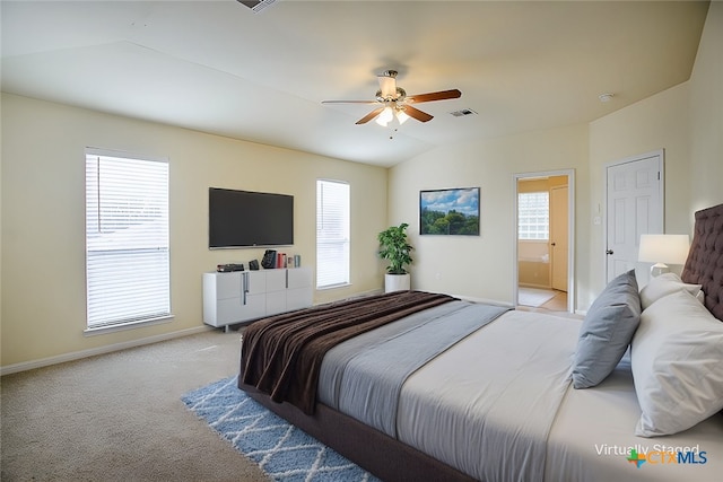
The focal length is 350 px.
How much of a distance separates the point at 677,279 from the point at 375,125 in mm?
3985

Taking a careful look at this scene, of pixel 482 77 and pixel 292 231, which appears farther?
pixel 292 231

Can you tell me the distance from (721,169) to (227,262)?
16.3 ft

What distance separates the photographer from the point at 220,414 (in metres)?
2.47

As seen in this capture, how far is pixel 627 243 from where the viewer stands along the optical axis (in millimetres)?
4406

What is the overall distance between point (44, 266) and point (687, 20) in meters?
5.80

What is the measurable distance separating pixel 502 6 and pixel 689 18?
1449 millimetres

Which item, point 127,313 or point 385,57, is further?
point 127,313

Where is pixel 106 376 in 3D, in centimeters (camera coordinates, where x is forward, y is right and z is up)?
(313, -225, -120)

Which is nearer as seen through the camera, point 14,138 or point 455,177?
point 14,138

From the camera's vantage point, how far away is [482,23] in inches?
103

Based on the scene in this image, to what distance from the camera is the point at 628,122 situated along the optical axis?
14.2 feet

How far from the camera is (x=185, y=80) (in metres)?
3.39

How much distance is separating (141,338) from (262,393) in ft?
7.71

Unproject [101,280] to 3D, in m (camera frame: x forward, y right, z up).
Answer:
(3.73, -2.75, -0.42)

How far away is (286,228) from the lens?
5.47m

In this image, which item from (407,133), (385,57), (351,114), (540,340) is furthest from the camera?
(407,133)

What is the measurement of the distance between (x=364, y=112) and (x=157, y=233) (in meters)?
2.95

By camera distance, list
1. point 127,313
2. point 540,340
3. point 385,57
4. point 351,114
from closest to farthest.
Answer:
point 540,340
point 385,57
point 127,313
point 351,114

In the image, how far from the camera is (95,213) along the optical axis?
12.1 feet

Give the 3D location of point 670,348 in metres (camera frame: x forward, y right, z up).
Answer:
(1.26, 1.10, -0.38)

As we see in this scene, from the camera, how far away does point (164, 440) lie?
2.19 m

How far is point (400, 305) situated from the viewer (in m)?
3.11
